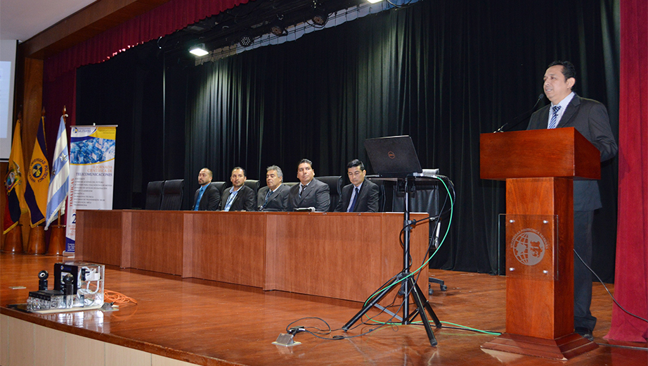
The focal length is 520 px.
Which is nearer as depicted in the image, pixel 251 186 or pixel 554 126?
pixel 554 126

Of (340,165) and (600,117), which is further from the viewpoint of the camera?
(340,165)

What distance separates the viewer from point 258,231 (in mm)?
4117

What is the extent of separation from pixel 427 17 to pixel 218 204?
3350 mm

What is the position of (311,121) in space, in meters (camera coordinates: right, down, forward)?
(-0.17, -0.86, 7.20)

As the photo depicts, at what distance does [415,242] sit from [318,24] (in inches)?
161

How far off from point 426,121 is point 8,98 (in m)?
6.60

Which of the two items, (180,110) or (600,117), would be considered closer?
(600,117)

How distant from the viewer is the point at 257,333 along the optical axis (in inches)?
97.3

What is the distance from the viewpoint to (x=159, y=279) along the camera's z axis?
4.64m

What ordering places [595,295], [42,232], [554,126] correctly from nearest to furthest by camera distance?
[554,126]
[595,295]
[42,232]

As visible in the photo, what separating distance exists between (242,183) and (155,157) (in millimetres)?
2837

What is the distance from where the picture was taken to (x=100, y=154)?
24.0 feet

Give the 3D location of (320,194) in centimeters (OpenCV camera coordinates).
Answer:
(-3, 12, 520)

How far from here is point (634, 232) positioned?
253cm

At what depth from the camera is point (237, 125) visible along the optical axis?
326 inches

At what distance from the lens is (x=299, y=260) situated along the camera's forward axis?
3.88 metres

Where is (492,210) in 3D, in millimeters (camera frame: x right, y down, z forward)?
(1722, 284, 5270)

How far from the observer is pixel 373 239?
339cm

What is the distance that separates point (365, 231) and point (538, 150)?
153cm

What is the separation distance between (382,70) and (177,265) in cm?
336

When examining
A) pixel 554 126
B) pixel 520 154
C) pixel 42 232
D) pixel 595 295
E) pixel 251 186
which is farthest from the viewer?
pixel 42 232

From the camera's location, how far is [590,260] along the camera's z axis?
2480mm
